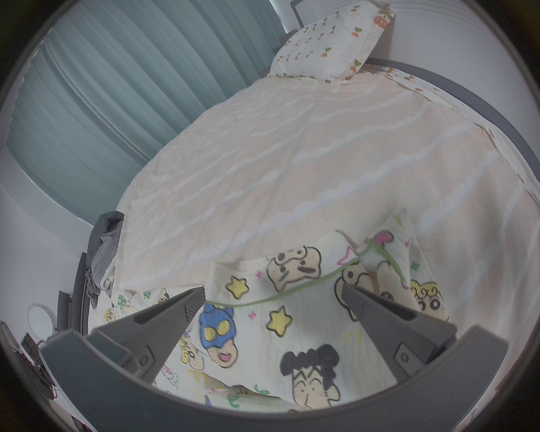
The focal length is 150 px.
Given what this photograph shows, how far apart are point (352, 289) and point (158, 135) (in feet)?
5.423

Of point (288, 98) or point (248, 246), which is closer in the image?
point (248, 246)

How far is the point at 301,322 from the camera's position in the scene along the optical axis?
93 millimetres

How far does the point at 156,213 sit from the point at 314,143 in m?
0.417

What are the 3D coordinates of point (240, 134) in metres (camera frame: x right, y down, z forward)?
(-0.076, -0.216, 0.347)

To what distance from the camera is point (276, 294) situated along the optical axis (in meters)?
0.114

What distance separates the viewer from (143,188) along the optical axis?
60.3 cm

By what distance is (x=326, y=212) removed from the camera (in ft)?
0.491

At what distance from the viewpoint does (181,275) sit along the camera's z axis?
7.63 inches

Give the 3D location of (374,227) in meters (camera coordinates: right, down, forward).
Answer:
(0.101, 0.011, 0.122)

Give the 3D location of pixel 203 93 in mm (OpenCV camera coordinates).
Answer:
(-555, -1034, 932)

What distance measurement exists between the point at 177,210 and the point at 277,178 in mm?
238

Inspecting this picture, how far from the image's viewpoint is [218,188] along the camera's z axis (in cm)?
25.8

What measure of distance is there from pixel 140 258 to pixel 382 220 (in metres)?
0.466

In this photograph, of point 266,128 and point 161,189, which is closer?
point 266,128

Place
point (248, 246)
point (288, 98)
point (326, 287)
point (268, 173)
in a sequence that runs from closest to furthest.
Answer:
point (326, 287) < point (248, 246) < point (268, 173) < point (288, 98)

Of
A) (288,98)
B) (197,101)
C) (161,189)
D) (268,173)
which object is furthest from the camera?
(197,101)

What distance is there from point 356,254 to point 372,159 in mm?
132

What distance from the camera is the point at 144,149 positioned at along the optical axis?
106.6cm

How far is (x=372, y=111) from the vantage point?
194 millimetres

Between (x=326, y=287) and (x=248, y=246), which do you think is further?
(x=248, y=246)

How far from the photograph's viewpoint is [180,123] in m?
1.048

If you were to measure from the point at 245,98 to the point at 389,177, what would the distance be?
0.724 meters
